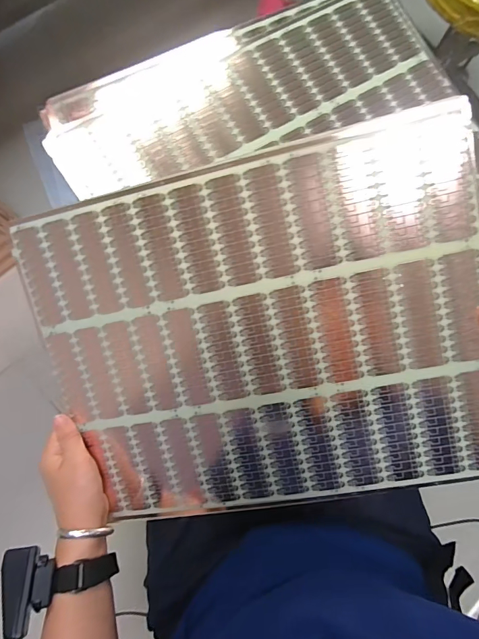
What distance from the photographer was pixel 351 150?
0.32 meters

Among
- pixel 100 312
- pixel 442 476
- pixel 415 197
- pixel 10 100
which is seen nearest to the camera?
pixel 415 197

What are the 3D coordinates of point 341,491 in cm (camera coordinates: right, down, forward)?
(10.5, 17.5, 37.7)

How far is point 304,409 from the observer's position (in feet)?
1.23

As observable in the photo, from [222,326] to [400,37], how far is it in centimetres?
43.3

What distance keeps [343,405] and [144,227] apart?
259 mm

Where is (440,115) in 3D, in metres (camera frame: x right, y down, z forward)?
(0.168, -0.170, 0.299)

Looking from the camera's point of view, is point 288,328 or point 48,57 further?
point 48,57

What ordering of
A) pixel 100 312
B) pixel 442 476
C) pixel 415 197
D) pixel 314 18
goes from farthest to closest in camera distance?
pixel 314 18, pixel 100 312, pixel 442 476, pixel 415 197

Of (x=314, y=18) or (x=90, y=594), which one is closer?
(x=90, y=594)

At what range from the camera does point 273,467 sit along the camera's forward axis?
0.39m

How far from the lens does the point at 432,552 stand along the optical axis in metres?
0.45

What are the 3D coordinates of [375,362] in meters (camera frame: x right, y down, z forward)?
(0.130, 0.041, 0.349)

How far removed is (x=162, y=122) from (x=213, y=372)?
28.5 cm

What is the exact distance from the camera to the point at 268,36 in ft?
1.50

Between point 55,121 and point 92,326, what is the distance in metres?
0.23

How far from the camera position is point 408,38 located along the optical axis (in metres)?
0.46

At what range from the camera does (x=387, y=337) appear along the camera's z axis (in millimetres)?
343

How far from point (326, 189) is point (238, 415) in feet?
0.77

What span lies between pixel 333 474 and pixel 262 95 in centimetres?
43.0

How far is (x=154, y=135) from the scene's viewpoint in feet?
1.44

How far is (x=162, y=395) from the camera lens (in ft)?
1.34

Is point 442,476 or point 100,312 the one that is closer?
point 442,476
